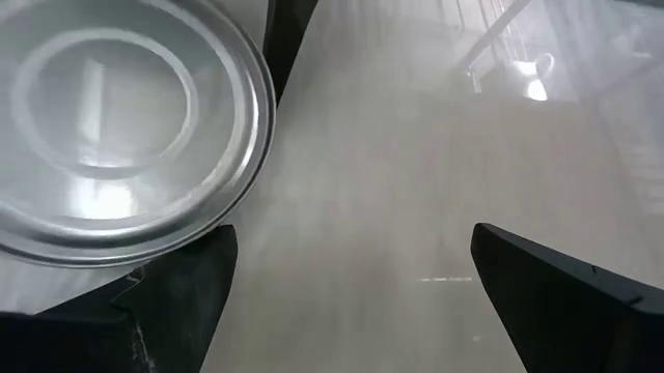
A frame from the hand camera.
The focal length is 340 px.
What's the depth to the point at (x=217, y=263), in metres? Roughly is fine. 0.09m from the camera.
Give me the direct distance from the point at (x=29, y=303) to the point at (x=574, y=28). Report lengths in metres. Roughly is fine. About 0.34m.
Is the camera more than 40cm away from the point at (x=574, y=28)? No.
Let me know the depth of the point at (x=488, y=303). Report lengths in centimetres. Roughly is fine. Somewhere near 15cm.
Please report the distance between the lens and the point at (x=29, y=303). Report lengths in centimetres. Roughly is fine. 11cm, roughly.
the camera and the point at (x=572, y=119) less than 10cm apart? No.
